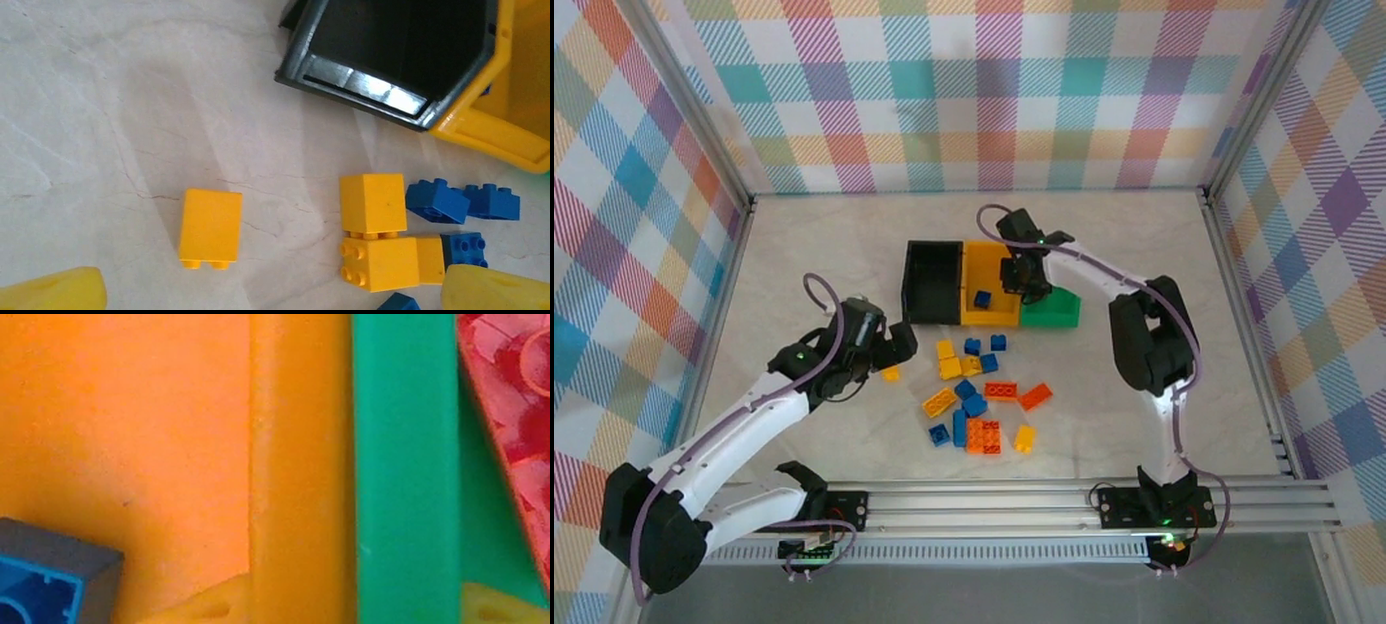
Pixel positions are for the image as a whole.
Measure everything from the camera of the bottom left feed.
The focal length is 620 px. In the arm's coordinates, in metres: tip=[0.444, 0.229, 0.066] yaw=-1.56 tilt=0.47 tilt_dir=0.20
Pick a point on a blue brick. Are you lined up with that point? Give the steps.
Blue brick: at (16, 612)
Spot straight below the gripper: (356, 616)
Offset right in the picture ≈ -0.086 m
Offset up in the picture ≈ -0.018 m
Picture right, in the arm's axes = (cos(yaw), sin(yaw)) = (cos(-1.56), sin(-1.56)) = (0.011, -1.000)
Picture up, in the arm's axes = (-sin(yaw), cos(yaw)) = (1.000, 0.011)
Move = offset right × picture right + offset up × picture up = -0.086 × (0.011, -1.000) + (-0.018) × (1.000, 0.011) = (-0.019, 0.086) m
Target = tip + move = (0.444, 0.229) + (-0.019, 0.086) = (0.425, 0.315) m
Length of the move = √((-0.019)² + 0.086²) = 0.088 m
Lined up (within 0.02 m)? 0.088 ≥ 0.02, so no
